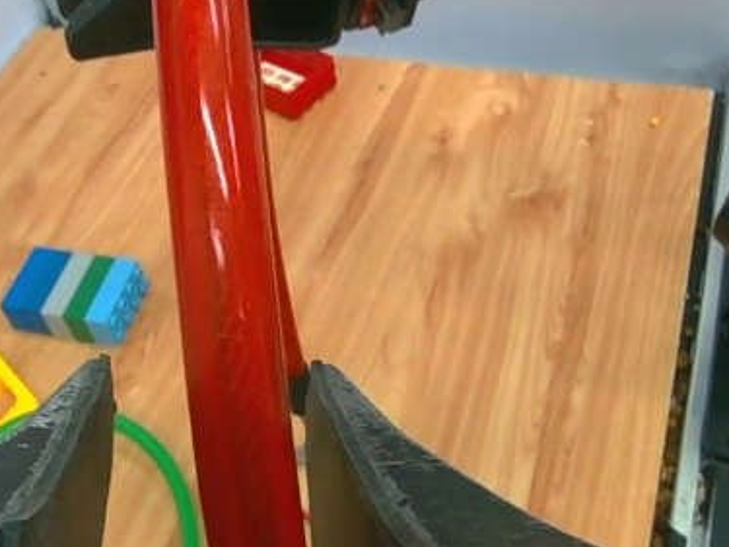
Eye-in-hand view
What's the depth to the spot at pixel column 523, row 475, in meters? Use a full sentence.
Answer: The distance from the camera to the spot at pixel column 523, row 475 is 0.543 m.
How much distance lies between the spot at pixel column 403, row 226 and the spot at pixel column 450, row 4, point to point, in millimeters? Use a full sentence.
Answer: Between the spot at pixel column 403, row 226 and the spot at pixel column 450, row 4, the distance is 265 mm.
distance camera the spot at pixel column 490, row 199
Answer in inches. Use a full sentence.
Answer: Along the camera's viewing axis, the spot at pixel column 490, row 199 is 27.5 in out.
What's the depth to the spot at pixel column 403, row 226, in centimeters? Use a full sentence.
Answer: The camera sees the spot at pixel column 403, row 226 at a depth of 68.7 cm.
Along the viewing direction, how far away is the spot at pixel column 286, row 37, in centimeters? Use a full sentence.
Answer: The camera is separated from the spot at pixel column 286, row 37 by 24.9 cm.
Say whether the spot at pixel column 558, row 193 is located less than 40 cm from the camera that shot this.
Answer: No
